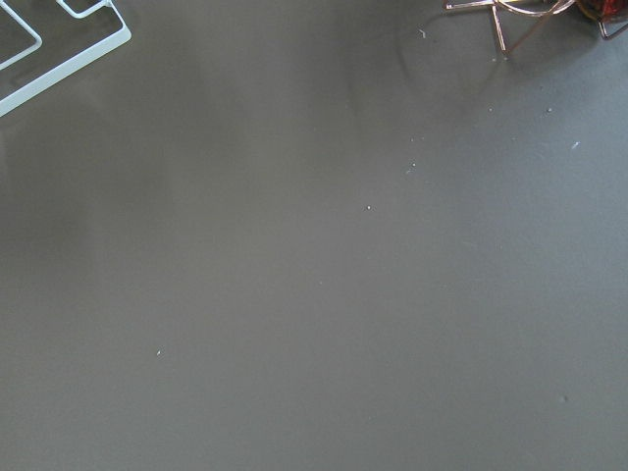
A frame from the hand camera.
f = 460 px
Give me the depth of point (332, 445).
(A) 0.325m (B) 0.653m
(A) 0.325m
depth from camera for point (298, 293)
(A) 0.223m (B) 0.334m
(B) 0.334m
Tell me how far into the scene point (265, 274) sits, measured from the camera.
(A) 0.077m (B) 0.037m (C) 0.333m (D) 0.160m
(C) 0.333m
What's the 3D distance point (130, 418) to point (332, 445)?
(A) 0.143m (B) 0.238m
(A) 0.143m
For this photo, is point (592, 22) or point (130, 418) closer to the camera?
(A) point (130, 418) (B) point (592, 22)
(A) point (130, 418)
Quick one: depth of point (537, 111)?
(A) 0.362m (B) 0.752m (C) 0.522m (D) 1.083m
(A) 0.362m
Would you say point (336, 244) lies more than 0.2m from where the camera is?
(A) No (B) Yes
(B) Yes
